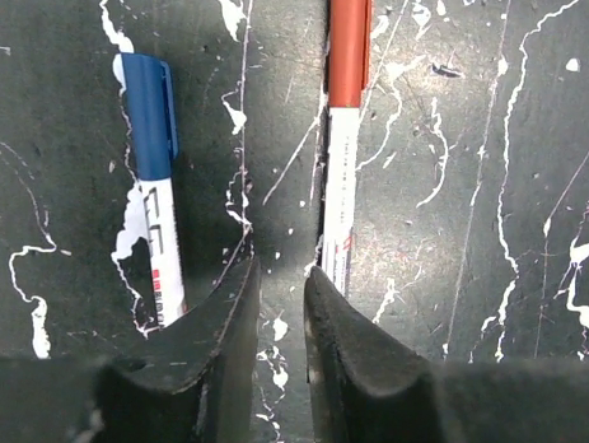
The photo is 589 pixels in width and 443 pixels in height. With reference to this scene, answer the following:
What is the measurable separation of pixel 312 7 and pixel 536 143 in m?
0.097

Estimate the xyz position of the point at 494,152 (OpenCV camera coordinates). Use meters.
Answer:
(0.074, -0.026, 0.186)

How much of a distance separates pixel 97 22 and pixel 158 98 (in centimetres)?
3.3

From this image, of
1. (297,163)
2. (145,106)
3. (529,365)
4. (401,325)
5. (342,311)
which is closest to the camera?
(529,365)

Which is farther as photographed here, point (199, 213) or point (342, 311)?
point (199, 213)

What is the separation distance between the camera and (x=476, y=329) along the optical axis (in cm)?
20.6

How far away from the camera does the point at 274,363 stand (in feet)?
0.661

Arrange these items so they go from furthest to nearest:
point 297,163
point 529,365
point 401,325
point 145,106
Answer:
point 401,325 > point 297,163 > point 145,106 > point 529,365

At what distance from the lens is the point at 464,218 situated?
192 mm

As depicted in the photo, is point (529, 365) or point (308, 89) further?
point (308, 89)

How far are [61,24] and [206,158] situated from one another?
0.064 meters

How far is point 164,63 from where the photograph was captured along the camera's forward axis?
6.37 inches

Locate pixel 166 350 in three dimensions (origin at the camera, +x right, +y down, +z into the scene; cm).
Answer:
(-2.1, 2.1, 8.3)

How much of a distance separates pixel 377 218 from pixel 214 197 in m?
0.061

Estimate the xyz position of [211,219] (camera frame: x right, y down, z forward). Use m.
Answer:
(-0.030, -0.001, 0.183)

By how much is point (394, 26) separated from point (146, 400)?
0.520 feet

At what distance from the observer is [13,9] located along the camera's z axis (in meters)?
0.157

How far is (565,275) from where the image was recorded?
0.204m

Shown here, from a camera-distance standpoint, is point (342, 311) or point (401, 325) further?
point (401, 325)

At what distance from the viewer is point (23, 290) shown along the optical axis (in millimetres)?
183

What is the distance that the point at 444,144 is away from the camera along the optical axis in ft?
0.602

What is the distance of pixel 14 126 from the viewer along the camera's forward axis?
167mm

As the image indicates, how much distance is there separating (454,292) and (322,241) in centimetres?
5.9
